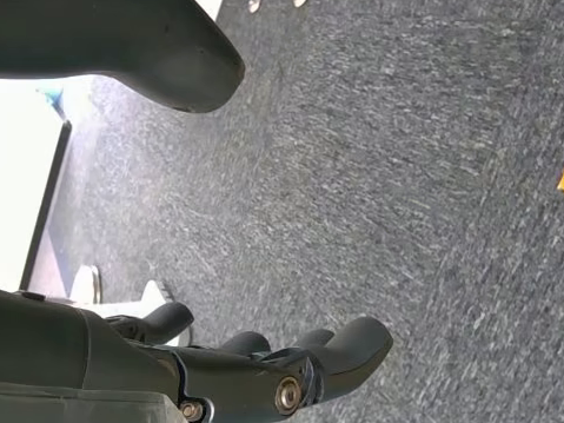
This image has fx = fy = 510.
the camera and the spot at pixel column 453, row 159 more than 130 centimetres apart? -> no
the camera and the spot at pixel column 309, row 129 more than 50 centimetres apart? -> yes
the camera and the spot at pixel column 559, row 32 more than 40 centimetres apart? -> yes
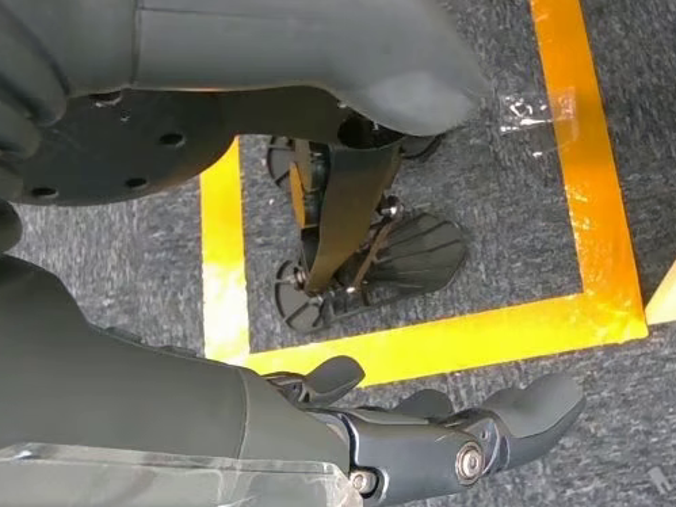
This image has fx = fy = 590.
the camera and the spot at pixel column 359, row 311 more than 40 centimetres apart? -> yes
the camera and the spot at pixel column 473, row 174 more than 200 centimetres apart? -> no
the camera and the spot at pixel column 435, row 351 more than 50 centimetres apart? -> yes
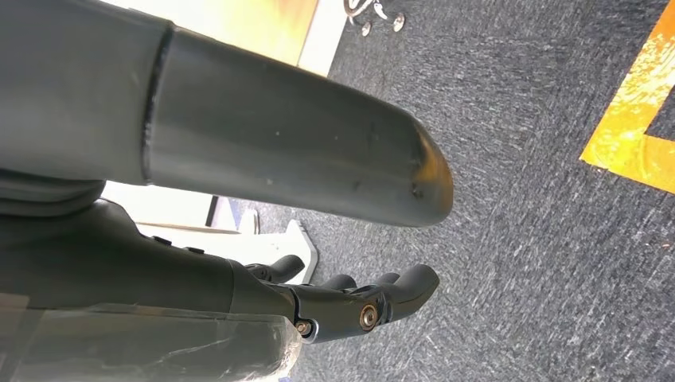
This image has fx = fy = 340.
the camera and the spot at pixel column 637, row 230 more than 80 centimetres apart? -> no
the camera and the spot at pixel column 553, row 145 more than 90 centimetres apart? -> no
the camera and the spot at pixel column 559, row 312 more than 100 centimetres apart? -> no
